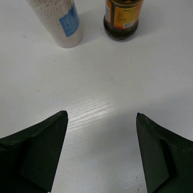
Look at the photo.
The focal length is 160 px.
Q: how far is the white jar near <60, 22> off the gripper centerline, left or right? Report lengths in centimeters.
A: left: 6.3 centimeters
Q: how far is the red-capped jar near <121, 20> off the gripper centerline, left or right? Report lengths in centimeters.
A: right: 2.7 centimeters
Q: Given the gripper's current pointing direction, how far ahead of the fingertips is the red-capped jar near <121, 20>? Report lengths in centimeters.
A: 17.0 centimeters
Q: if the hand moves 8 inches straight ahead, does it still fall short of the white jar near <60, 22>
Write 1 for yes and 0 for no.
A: 0
